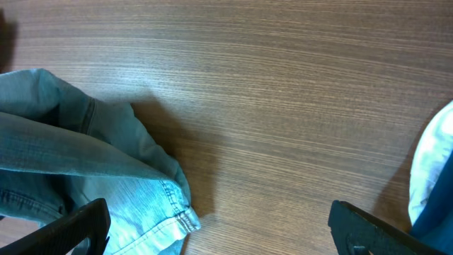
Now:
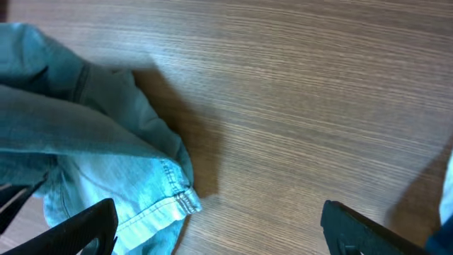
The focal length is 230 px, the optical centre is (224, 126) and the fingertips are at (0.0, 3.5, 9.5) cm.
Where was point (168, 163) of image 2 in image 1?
[170, 186]
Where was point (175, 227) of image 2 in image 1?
[176, 246]
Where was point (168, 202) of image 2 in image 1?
[169, 222]
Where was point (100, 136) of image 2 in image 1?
[104, 158]
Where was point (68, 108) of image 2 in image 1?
[75, 135]
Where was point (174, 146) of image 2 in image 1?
[173, 169]
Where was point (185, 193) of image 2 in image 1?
[185, 213]
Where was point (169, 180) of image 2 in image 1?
[170, 202]
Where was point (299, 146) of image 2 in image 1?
[284, 163]
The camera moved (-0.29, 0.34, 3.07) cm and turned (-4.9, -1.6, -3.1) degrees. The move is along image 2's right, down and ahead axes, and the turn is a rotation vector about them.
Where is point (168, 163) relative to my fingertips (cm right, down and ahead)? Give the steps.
Same point in image 1: (170, 186)
Lens distortion: small
Without the rotation = (170, 186) rotated by (4.9, 1.6, 3.1) degrees = (175, 162)
Parallax in x = 175 − 168 = 7 px, too small to triangulate
Depth ≈ 24.9 cm
Right of the camera = (x − centre x) × depth ÷ focal length = (168 − 224) × 24.9 ÷ 230 = -6.1 cm
Down from the camera = (y − centre y) × depth ÷ focal length = (163 − 126) × 24.9 ÷ 230 = 4.0 cm
From the fingertips = (right, down, depth) − fingertips = (-6.1, 4.0, 24.9) − (0.0, 3.5, 9.5) = (-6.1, 0.5, 15.4) cm
Is that point where the fingertips would close? no
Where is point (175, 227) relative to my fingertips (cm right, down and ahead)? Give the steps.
Same point in image 1: (176, 246)
Lens distortion: small
Without the rotation = (176, 246) rotated by (4.9, 1.6, 3.1) degrees = (179, 219)
Parallax in y = 219 − 227 = -8 px, too small to triangulate
Depth ≈ 28.3 cm
Right of the camera = (x − centre x) × depth ÷ focal length = (175 − 224) × 28.3 ÷ 230 = -6.0 cm
Down from the camera = (y − centre y) × depth ÷ focal length = (227 − 126) × 28.3 ÷ 230 = 12.4 cm
From the fingertips = (right, down, depth) − fingertips = (-6.0, 12.4, 28.3) − (0.0, 3.5, 9.5) = (-6.0, 8.9, 18.8) cm
Is that point where the fingertips would close? no
